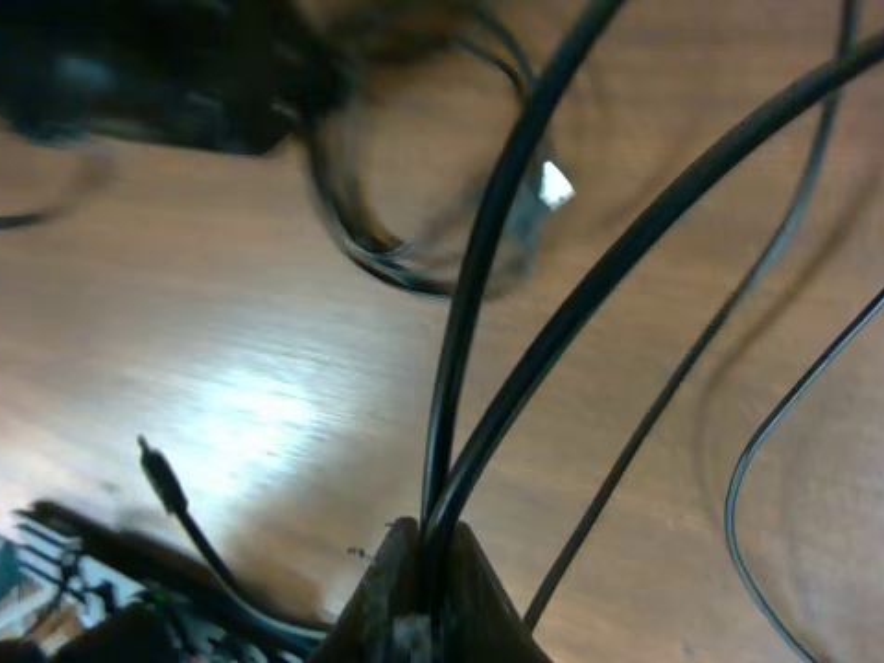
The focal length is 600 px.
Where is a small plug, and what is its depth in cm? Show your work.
Pixel: (175, 503)
Edge pixels: (139, 437), (181, 513)
Apparent size = sqrt((181 - 139)**2 + (513 - 437)**2) = 87 px
Physical size ~ 6.5 cm
Distance from the camera = focal length * physical size / apparent size = 600 * 6.5 / 87 = 44.8 cm
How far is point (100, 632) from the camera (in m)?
0.382
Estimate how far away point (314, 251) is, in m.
0.325
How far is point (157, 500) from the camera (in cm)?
44.0
